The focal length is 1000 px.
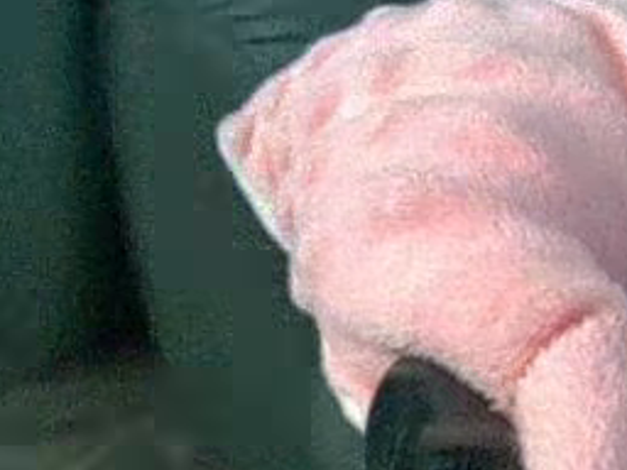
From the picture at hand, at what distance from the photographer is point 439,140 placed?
0.102m

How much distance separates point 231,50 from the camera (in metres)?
0.453

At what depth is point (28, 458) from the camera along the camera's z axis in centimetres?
93.6

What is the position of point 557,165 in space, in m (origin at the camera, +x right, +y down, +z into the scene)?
(0.025, -0.007, 0.100)

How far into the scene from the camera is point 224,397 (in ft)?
2.525

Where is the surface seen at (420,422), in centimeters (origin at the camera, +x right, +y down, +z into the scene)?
(0.8, 1.4, 7.2)

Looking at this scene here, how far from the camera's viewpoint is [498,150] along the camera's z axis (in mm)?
98

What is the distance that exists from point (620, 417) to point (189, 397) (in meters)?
0.776

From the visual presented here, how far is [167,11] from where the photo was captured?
46.4cm

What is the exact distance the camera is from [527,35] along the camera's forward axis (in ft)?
0.401

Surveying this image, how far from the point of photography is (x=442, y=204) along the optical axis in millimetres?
89

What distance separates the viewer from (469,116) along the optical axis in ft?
0.340

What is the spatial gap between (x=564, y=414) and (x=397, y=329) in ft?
0.067

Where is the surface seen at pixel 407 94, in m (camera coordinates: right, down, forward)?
(0.012, -0.017, 0.121)
